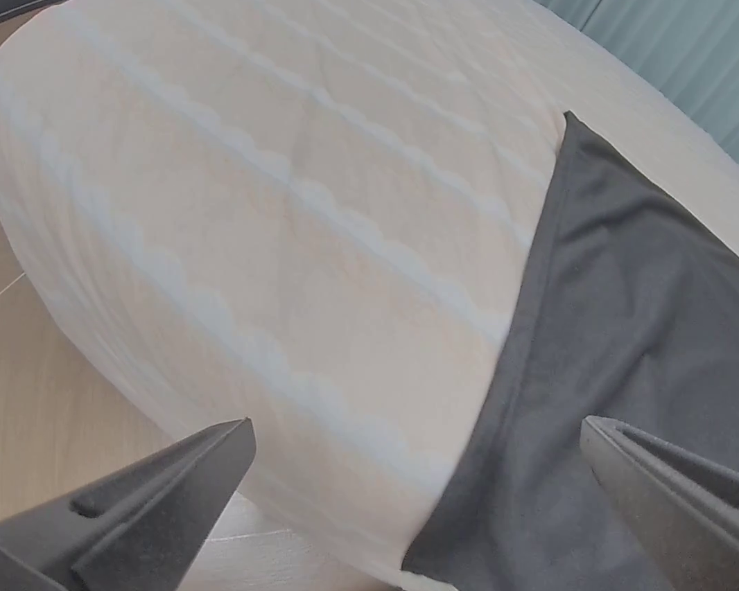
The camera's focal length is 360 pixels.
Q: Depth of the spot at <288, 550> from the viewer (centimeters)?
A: The camera is 43.8 cm from the spot at <288, 550>.
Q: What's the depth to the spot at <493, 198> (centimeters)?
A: 21.9 cm.
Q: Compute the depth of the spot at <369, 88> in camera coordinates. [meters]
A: Its depth is about 0.246 m.
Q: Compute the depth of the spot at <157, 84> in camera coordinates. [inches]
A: Around 7.2 in.
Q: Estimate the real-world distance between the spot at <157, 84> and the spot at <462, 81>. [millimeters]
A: Around 263 mm, point to point.
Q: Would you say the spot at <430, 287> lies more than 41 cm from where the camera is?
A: No.
